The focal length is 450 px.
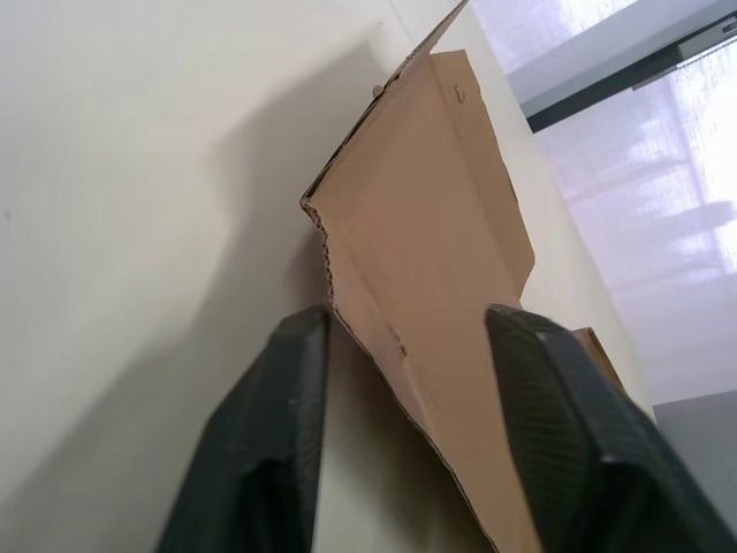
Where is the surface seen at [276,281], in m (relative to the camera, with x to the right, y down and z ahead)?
(-0.025, 0.002, 0.118)

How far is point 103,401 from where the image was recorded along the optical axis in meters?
0.078

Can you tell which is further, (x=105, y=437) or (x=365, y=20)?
(x=365, y=20)

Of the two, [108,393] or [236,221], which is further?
[236,221]

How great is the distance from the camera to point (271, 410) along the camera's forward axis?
6.4cm

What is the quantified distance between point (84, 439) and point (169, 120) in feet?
0.245

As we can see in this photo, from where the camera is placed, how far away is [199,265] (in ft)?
0.337

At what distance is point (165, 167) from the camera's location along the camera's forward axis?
0.105 meters

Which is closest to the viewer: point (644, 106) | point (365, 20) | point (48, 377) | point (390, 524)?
point (48, 377)

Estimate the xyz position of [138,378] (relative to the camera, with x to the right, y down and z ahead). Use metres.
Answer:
(-0.044, 0.020, 0.084)

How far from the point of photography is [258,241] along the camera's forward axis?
118 mm

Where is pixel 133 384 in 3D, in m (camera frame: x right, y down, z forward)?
(-0.044, 0.020, 0.083)

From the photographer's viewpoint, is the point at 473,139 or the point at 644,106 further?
the point at 644,106

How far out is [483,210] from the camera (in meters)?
0.274

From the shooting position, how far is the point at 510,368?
0.085m

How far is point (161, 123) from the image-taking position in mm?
108

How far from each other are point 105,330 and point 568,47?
0.862m

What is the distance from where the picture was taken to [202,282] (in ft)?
0.333

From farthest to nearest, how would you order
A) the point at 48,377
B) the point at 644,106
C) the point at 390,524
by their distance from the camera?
the point at 644,106 > the point at 390,524 > the point at 48,377

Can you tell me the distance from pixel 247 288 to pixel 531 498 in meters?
0.075

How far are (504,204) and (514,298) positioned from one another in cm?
6.6

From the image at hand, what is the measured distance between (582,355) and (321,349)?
4.4 centimetres

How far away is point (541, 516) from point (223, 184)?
101 millimetres
